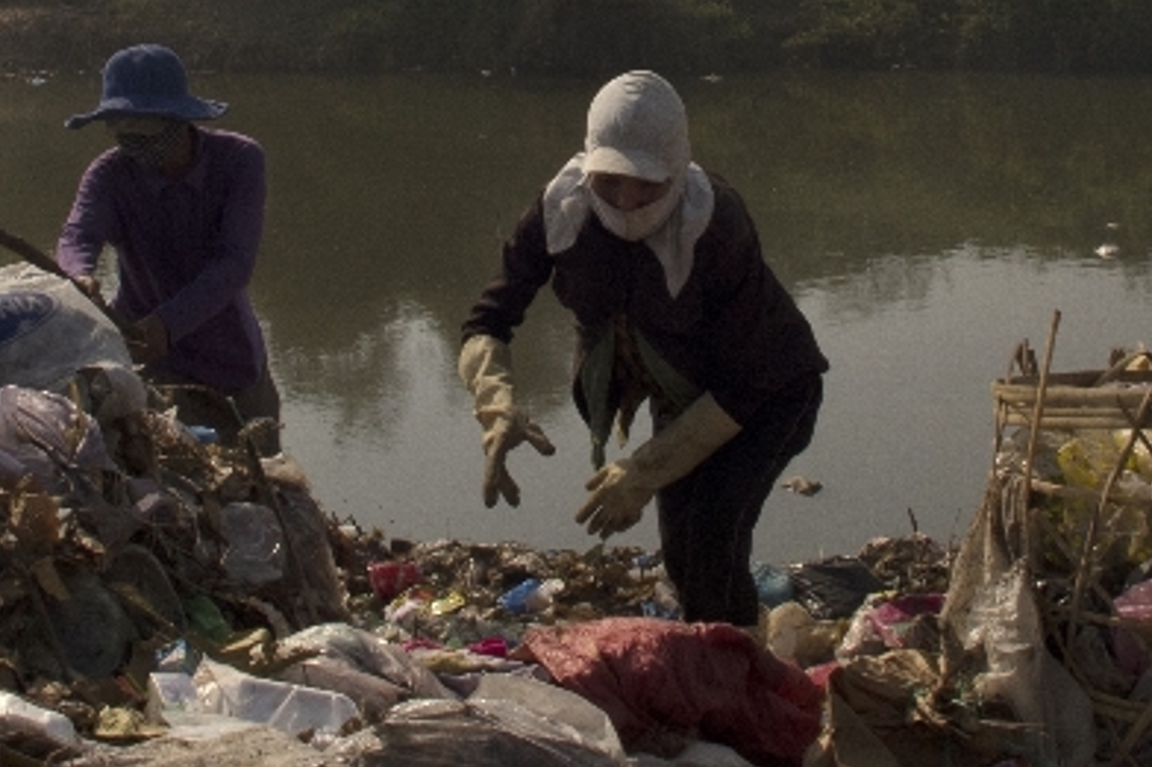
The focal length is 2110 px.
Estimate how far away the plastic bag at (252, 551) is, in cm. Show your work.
Edge pixels: (251, 501), (251, 589)
Real span ≈ 15.6 cm
Apparent span = 589 − 501 = 88 px
Distance = focal length × real span / apparent span = 2110 × 15.6 / 88 = 374.0 cm
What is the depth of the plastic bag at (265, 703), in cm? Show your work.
Edge pixels: (191, 677), (361, 717)
Real span ≈ 24.0 cm
Apparent span = √((361 − 191)² + (717 − 677)²) = 175 px
Distance = focal length × real span / apparent span = 2110 × 24.0 / 175 = 289.4 cm
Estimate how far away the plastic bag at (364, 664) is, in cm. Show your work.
Edge pixels: (295, 632), (449, 698)
Real span ≈ 24.7 cm
Apparent span = √((449 − 295)² + (698 − 632)²) = 168 px
Distance = focal length × real span / apparent span = 2110 × 24.7 / 168 = 310.2 cm
